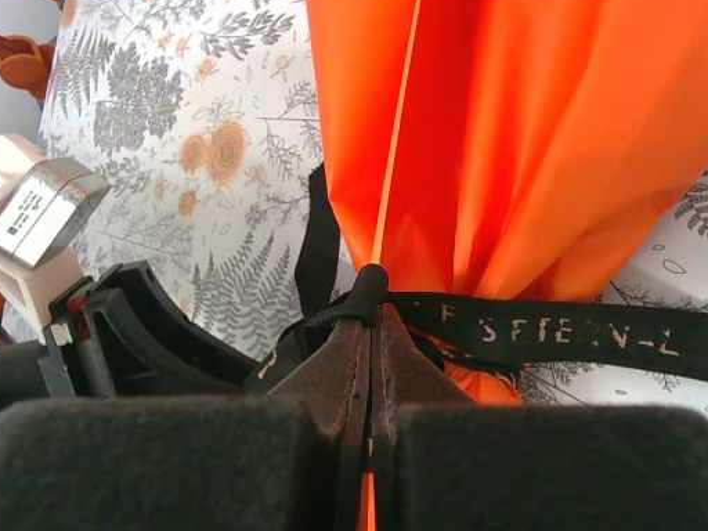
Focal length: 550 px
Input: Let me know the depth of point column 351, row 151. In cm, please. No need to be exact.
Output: 22
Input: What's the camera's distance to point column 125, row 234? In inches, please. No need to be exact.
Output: 19
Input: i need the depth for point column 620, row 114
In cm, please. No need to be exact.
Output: 17
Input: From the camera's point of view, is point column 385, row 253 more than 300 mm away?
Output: No.
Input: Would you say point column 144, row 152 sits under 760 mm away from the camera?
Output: Yes.
